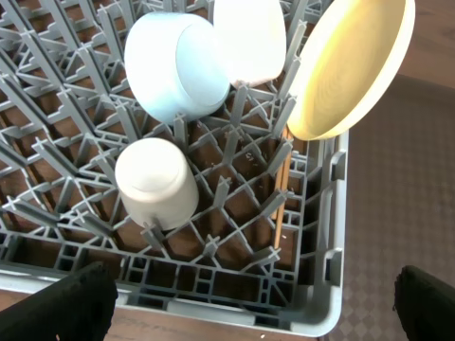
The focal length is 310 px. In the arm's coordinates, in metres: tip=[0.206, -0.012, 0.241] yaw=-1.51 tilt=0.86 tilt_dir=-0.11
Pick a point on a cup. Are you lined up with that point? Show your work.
Cup: pixel (154, 178)
Going straight down, the gripper lands at: (208, 290)
Gap right in the image ≈ -0.053 m
Gap up in the image ≈ 0.081 m
Image right, in the arm's axes = (cos(yaw), sin(yaw)) = (cos(-1.51), sin(-1.51)) = (0.061, -0.998)
Image up, in the arm's axes = (-sin(yaw), cos(yaw)) = (0.998, 0.061)
Move = gap right × image right + gap up × image up = -0.053 × (0.061, -0.998) + 0.081 × (0.998, 0.061) = (0.078, 0.058) m
Goal = tip + move = (0.206, -0.012) + (0.078, 0.058) = (0.284, 0.046) m
Distance to move = √(0.078² + 0.058²) = 0.097 m
Lined up (within 0.02 m)? 0.097 ≥ 0.02, so no
